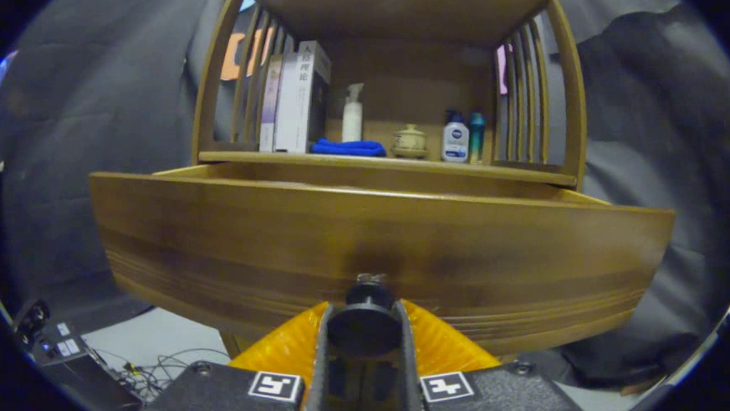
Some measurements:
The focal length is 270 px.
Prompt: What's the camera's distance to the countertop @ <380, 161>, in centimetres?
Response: 30.2 centimeters

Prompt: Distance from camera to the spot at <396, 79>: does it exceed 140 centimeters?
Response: No

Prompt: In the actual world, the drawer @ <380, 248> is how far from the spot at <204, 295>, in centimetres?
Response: 13.6 centimeters

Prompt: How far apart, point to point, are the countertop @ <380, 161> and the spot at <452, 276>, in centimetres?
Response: 19.3 centimeters

